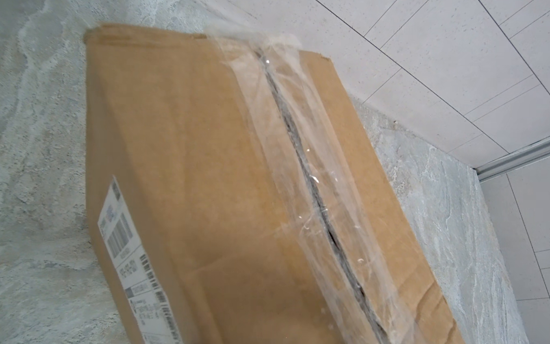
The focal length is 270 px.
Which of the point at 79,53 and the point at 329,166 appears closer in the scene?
the point at 329,166

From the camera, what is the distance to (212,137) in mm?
106

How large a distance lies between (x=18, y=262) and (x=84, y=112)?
0.118 meters

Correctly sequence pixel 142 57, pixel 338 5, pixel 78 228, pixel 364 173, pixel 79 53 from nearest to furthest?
pixel 142 57
pixel 364 173
pixel 78 228
pixel 79 53
pixel 338 5

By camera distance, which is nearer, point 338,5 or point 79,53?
point 79,53

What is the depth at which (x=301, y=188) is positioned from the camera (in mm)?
111

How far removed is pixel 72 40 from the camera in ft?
0.870

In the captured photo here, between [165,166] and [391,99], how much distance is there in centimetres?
53.3

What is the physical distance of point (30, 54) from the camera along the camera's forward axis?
0.241 metres

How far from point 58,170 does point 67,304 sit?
9.3 cm

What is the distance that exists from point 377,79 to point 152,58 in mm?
467

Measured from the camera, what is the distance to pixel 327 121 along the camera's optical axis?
0.141m

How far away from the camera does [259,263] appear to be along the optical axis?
3.57 inches

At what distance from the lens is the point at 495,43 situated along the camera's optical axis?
1.448 ft

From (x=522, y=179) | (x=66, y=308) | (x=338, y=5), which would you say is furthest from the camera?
(x=522, y=179)

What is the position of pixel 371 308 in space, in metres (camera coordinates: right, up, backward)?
(0.039, -0.051, -0.101)

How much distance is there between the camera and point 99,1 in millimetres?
297

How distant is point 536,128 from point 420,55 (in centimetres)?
39.0

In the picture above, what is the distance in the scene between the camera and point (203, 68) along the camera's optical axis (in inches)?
4.71

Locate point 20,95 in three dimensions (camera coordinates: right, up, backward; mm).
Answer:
(-190, 52, -224)

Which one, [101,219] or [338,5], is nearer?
[101,219]

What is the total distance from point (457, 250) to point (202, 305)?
56.9cm

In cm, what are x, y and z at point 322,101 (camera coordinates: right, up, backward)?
(2.6, 3.4, -14.7)
